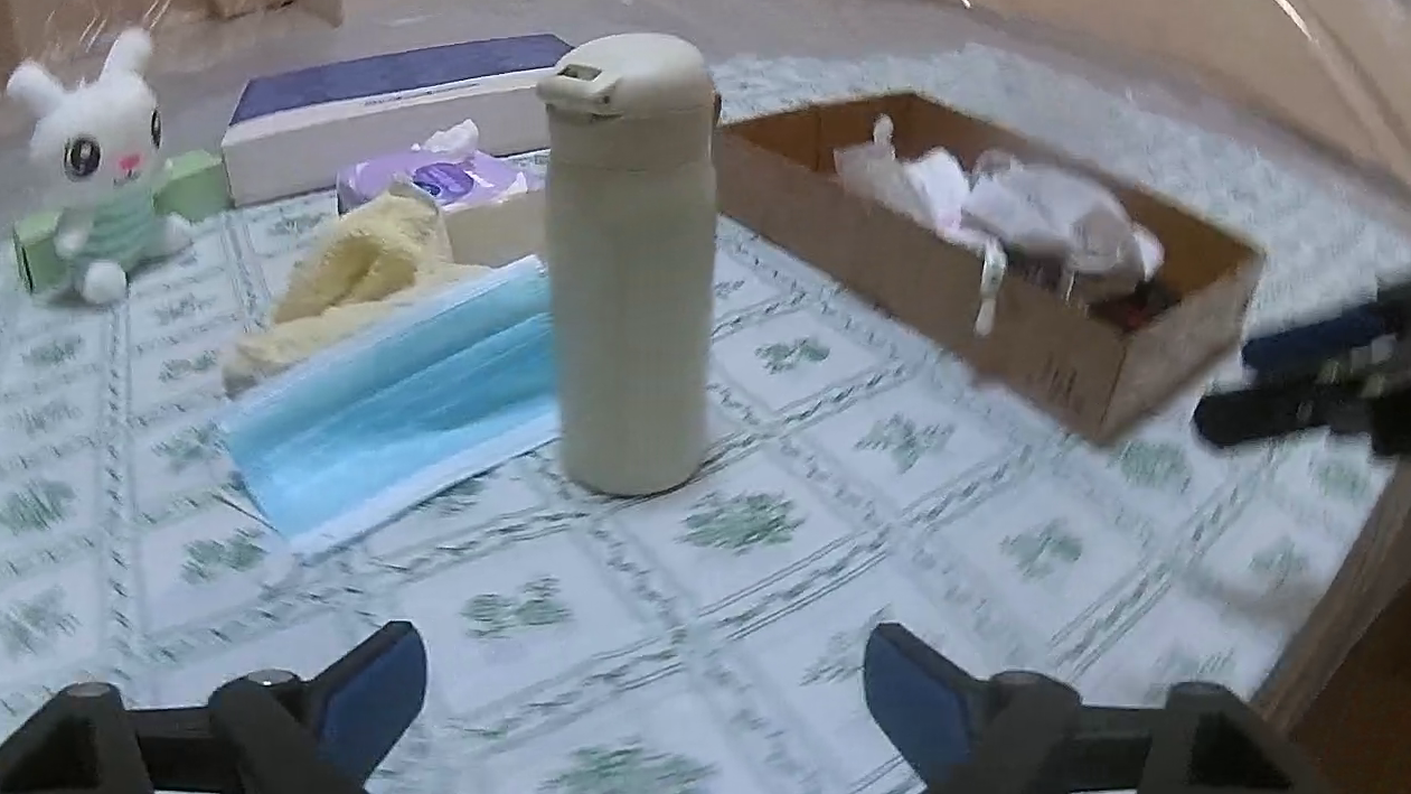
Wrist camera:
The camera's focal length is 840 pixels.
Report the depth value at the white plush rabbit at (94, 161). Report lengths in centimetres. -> 45.6 cm.
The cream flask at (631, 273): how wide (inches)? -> 2.5 in
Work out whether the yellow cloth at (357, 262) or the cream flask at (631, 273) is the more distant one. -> Looks like the yellow cloth.
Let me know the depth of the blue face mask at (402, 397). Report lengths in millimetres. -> Somewhere near 373 mm.
